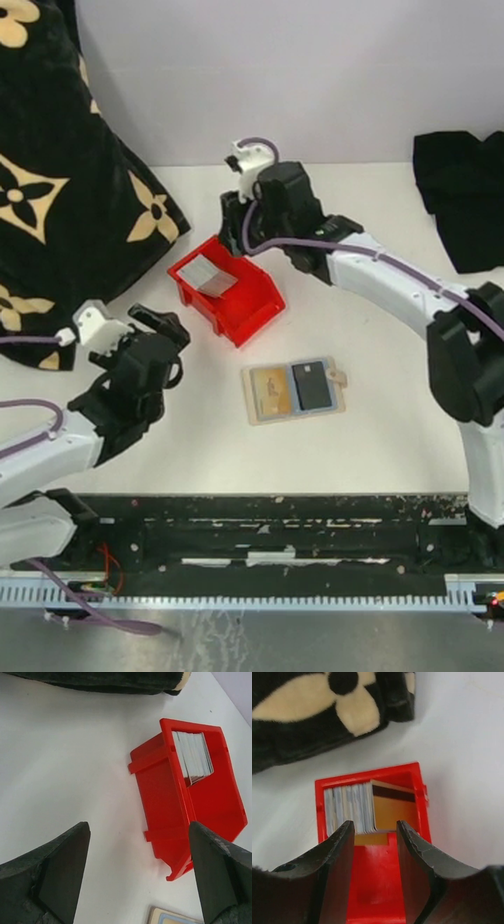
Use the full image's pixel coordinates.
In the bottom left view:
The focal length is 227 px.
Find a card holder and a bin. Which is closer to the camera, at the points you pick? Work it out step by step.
Card holder: at (158, 792), depth ≈ 26.5 cm
Bin: at (189, 803), depth ≈ 23.5 cm
Compare the depths: 23.5 < 26.5
Closer: bin
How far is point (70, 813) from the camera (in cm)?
23.8
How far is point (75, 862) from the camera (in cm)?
11.5
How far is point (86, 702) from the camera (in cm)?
27.7
